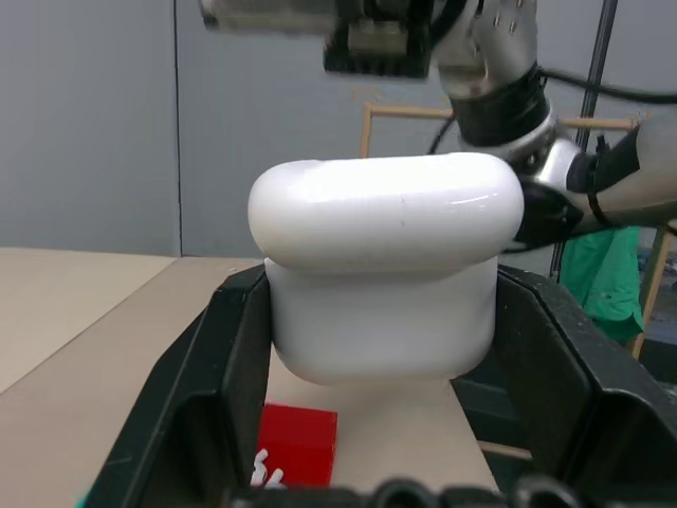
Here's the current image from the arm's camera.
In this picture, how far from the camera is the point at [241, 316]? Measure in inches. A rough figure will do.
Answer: It's about 3 inches away.
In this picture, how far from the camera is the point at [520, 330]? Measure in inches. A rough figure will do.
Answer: It's about 3 inches away.
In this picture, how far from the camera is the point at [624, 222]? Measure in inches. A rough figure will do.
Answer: It's about 11 inches away.
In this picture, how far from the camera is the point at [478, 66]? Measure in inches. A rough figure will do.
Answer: It's about 9 inches away.
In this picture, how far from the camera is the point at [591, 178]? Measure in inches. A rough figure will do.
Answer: It's about 11 inches away.
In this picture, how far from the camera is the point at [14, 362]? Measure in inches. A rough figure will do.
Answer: It's about 15 inches away.
